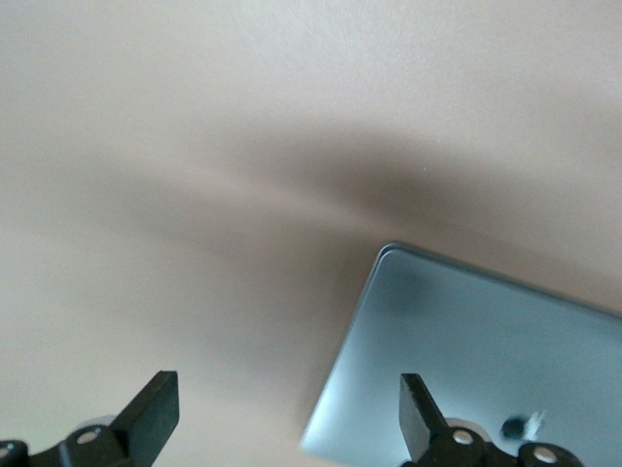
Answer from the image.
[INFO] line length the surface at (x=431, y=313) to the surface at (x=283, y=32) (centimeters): 20.9
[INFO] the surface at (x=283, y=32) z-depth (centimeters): 21.7
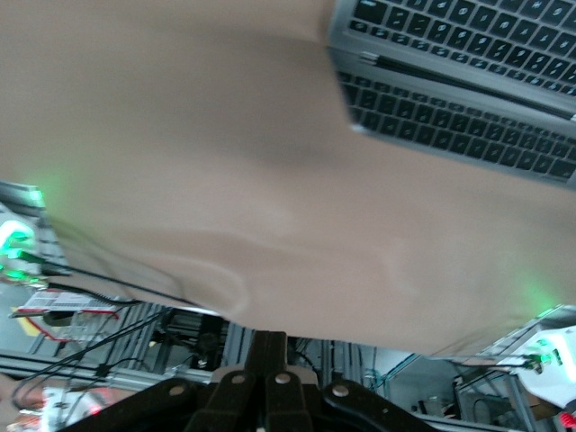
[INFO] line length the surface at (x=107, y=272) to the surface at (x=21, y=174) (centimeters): 21.4
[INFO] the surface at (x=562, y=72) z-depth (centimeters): 31.1
